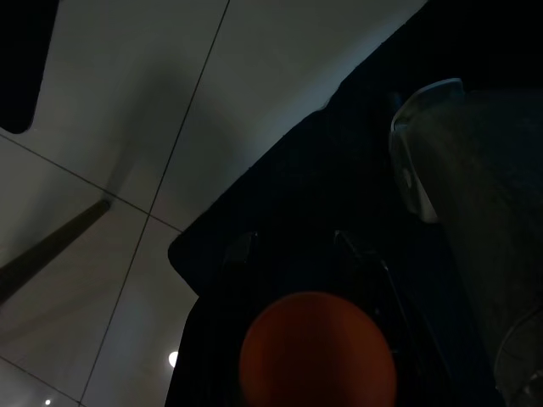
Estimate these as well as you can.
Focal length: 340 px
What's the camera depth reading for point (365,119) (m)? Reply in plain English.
The depth is 0.507 meters.
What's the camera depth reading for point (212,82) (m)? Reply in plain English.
The depth is 0.548 meters.
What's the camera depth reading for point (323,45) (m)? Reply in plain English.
The depth is 0.503 meters.
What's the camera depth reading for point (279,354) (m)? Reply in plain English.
The depth is 0.062 meters.
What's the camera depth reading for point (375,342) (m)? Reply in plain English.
The depth is 0.064 meters.
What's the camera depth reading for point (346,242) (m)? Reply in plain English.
The depth is 0.097 meters.
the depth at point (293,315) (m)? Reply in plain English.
I'd estimate 0.065 meters.
